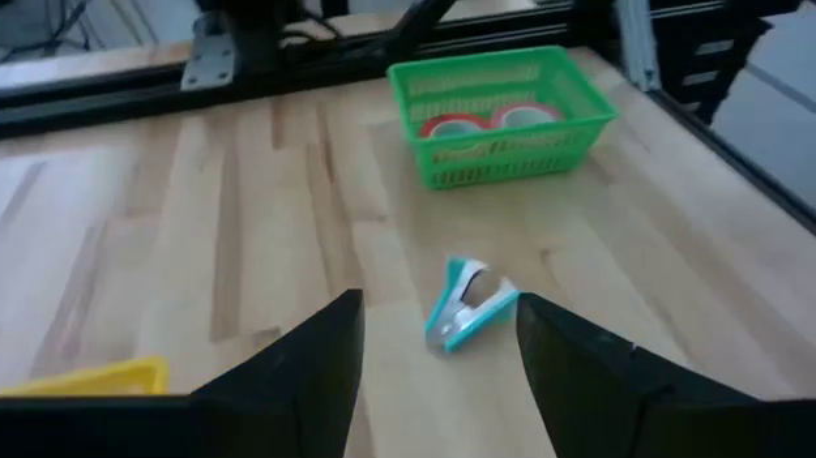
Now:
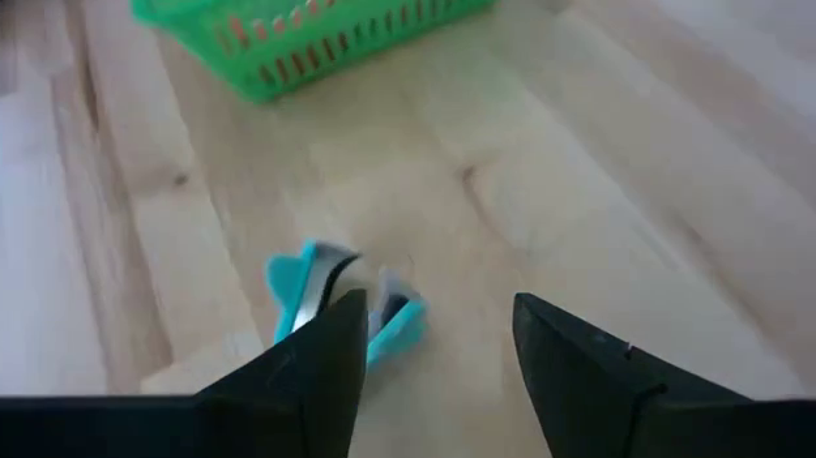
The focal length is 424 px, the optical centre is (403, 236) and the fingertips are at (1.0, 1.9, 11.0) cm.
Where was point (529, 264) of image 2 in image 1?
[572, 304]
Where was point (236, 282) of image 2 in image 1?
[408, 276]
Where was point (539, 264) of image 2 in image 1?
[576, 305]
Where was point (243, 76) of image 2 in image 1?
[432, 175]
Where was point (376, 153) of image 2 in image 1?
[494, 230]
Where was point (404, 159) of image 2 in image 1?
[509, 237]
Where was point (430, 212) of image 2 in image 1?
[520, 266]
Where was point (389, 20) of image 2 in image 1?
[515, 166]
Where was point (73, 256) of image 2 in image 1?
[315, 243]
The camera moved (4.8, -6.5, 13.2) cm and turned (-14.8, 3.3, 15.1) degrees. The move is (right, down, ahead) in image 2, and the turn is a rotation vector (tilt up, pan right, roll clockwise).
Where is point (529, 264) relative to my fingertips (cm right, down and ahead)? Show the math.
Same point in image 1: (572, 304)
Lens distortion: small
Without the rotation = (572, 304) rotated by (14.8, -3.3, -15.1) degrees = (543, 152)
Disparity in y = 152 - 264 = -112 px
Pixels from centre = 152 - 236 = -84 px
Depth = (focal length * move down - pixels from centre * move ahead) / disparity = (424 * (-6.5) - (-84) * 13.2) / (-112) = (-2756 - (-1108.8)) / (-112) = -1647.2 / (-112) = 14.7 cm
Right of the camera = (x - centre x) * depth / focal length = (529 - 403) * 14.7 / 424 = 4.4 cm
Down from the camera = (y - centre y) * depth / focal length = (264 - 236) * 14.7 / 424 = 1.0 cm
Offset = (right, down, depth) - fingertips = (4.4, 1.0, 14.7) - (1.0, 1.9, 11.0) = (3.4, -0.9, 3.7) cm
Between the fingers? no
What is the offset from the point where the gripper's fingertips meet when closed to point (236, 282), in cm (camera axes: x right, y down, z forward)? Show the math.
Same point in image 1: (408, 276)
Lens distortion: small
Without the rotation = (408, 276) rotated by (14.8, -3.3, -15.1) degrees = (379, 167)
Disparity in x = 379 - 236 = 143 px
Pixels from centre = 379 - 403 = -24 px
Depth = (focal length * move right - pixels from centre * move ahead) / disparity = (424 * 4.8 - (-24) * 13.2) / 143 = (2035.2 - (-316.8)) / 143 = 2352 / 143 = 16.4 cm
Right of the camera = (x - centre x) * depth / focal length = (236 - 403) * 16.4 / 424 = -6.5 cm
Down from the camera = (y - centre y) * depth / focal length = (282 - 236) * 16.4 / 424 = 1.8 cm
Offset = (right, down, depth) - fingertips = (-6.5, 1.8, 16.4) - (1.0, 1.9, 11.0) = (-7.5, -0.1, 5.4) cm
Between the fingers? no
